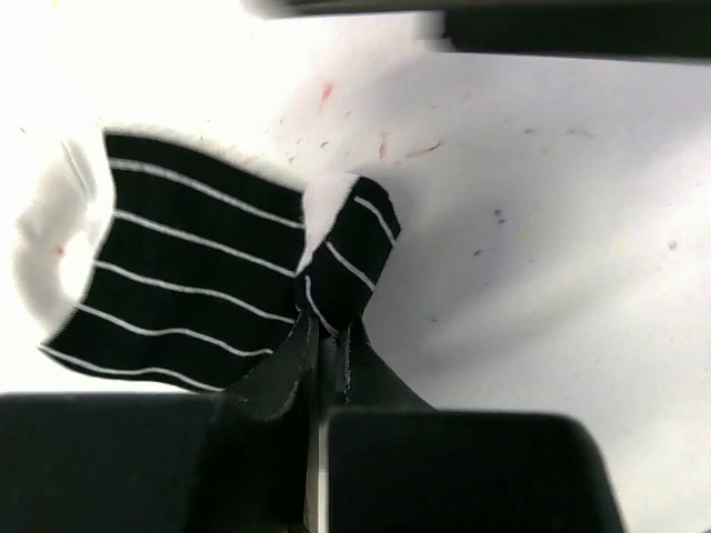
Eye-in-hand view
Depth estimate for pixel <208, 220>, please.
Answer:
15.7 cm
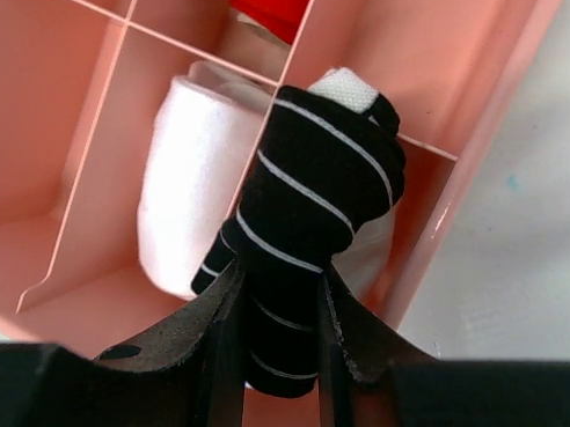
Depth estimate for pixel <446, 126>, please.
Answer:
19.0 cm
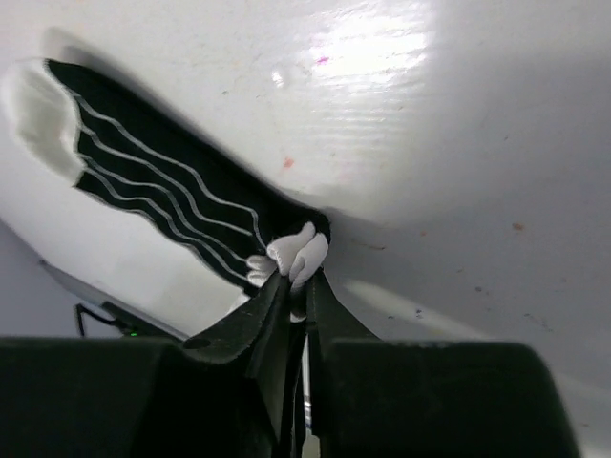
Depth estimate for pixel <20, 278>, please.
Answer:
61.9 cm
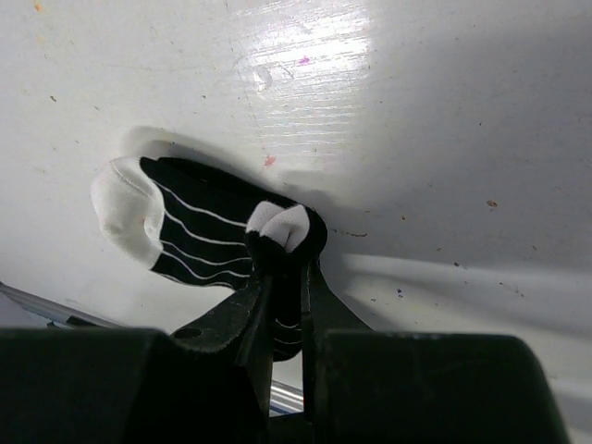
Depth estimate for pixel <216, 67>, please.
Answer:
10.9 cm
